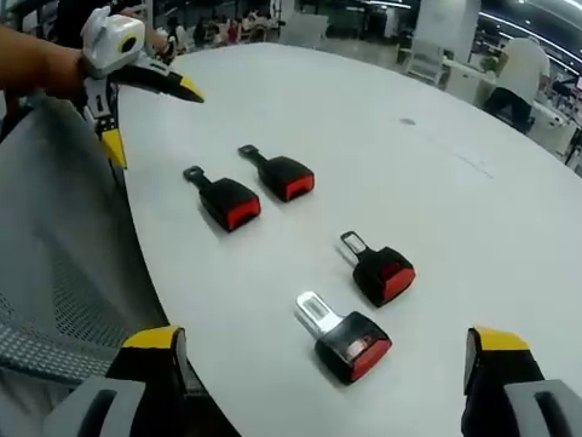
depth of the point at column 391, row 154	479 millimetres
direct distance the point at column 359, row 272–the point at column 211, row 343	159 millimetres
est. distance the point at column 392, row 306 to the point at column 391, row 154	342 millimetres
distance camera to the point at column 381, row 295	227 millimetres
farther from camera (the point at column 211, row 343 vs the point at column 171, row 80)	the point at column 171, row 80
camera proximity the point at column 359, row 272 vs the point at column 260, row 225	the point at column 359, row 272
